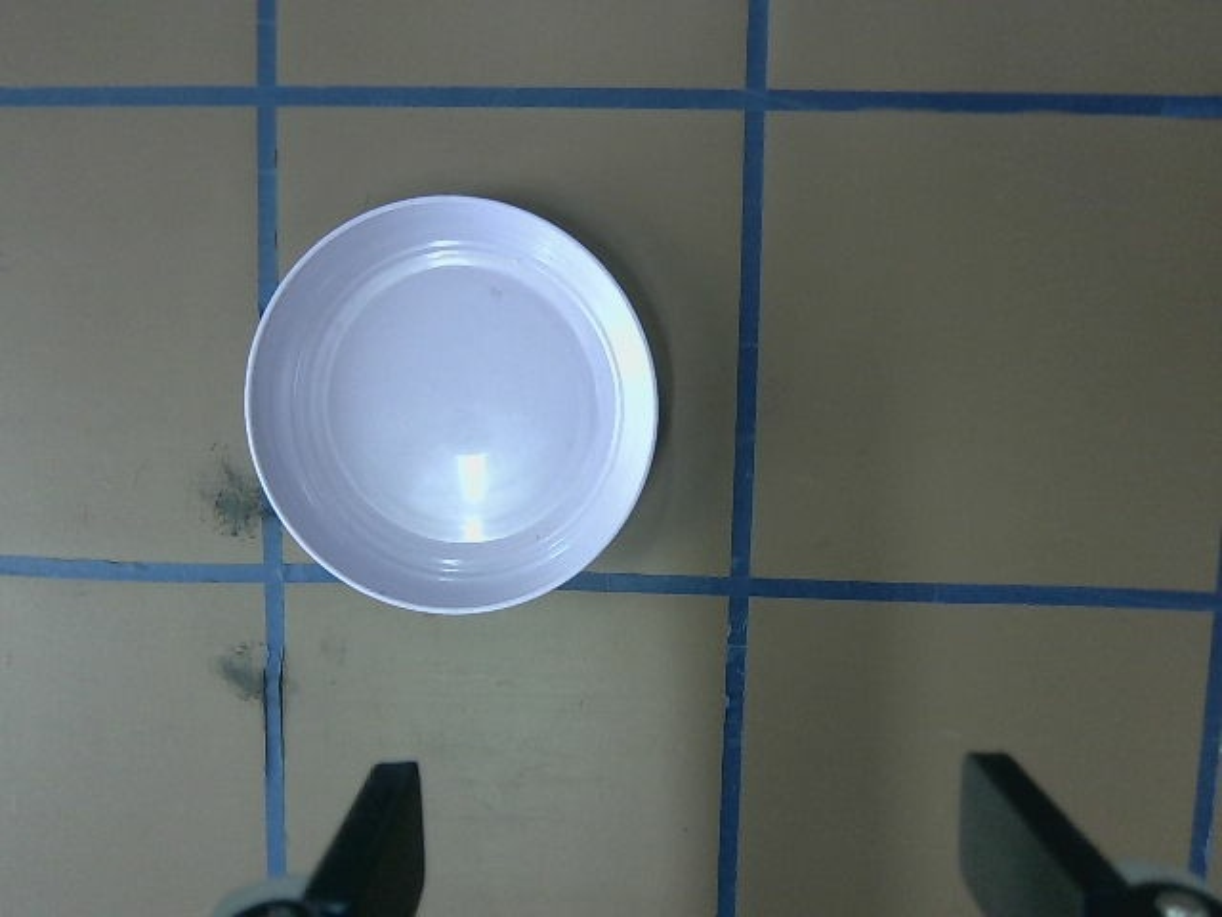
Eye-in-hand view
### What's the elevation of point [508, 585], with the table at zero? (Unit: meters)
It's 0.018 meters up.

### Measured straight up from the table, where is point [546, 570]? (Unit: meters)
It's 0.016 meters up.

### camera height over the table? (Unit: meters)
The camera is at 0.444 meters.

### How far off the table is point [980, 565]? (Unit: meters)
Its height is 0.000 meters.

